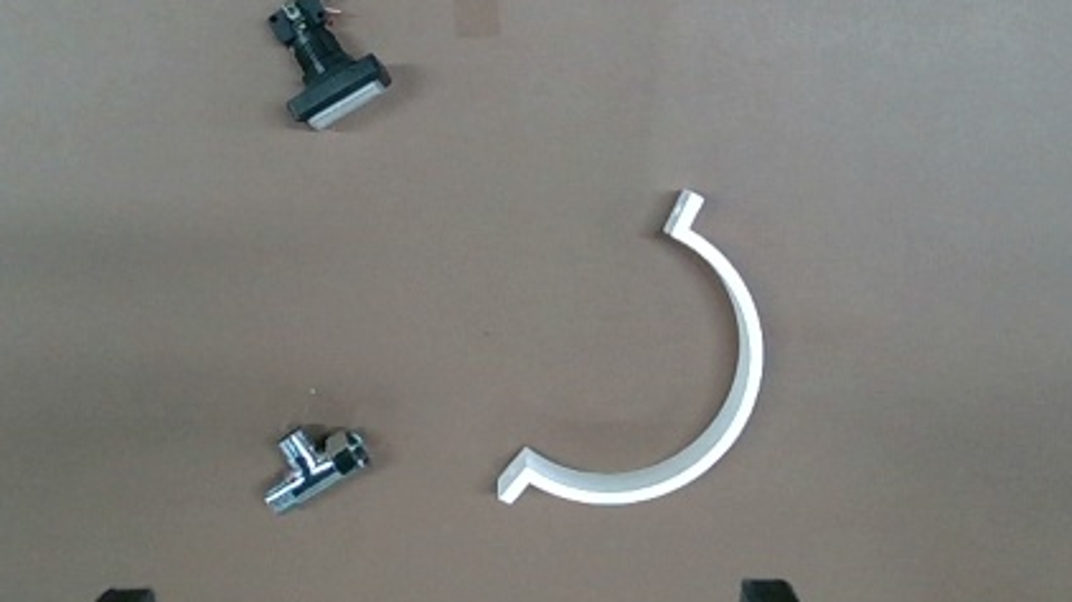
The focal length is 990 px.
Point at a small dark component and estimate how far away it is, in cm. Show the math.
Position in the image: (341, 82)
Edge pixels: (282, 8), (350, 110)
Size in pixels = √((350 − 282)² + (110 − 8)²) = 123 px
Actual size ≈ 6.3 cm
Depth = focal length × actual size / size in pixels = 990 × 6.3 / 123 = 50.7 cm
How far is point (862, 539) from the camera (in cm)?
55.6
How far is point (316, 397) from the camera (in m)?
0.536
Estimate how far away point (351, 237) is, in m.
0.526
